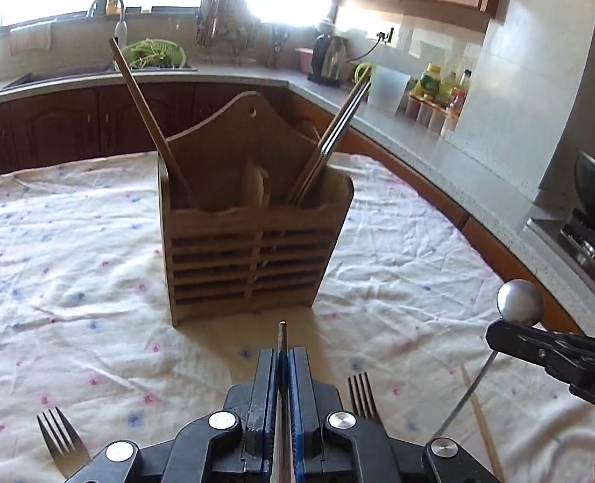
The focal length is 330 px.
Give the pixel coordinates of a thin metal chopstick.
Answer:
[283,457]

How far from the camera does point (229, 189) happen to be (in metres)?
0.281

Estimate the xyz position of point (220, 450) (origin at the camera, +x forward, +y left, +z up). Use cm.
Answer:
(6.7, 1.8, -5.0)

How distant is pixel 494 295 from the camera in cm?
42.0

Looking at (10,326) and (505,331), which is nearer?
(505,331)

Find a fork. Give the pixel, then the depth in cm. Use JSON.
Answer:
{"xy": [58, 440], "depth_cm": 15.4}

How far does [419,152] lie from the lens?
0.733 metres

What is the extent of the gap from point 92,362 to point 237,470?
0.732 feet

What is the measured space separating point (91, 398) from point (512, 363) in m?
0.437

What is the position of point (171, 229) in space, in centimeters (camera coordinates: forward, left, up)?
(21.6, 8.5, 1.0)

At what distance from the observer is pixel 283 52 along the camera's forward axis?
1.489m

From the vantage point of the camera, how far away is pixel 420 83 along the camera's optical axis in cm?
116.7

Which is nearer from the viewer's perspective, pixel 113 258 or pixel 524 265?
pixel 113 258

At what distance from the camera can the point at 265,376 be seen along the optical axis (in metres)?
0.096

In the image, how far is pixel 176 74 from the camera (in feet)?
3.349

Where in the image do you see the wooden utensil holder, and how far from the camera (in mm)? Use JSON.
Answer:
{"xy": [251, 248], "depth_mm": 254}

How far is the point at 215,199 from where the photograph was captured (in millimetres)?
279

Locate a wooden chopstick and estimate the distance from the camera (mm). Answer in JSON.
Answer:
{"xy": [483, 419], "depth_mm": 251}

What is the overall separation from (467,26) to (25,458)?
159.4 cm

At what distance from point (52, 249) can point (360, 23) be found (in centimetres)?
190.0

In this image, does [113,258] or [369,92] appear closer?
[113,258]
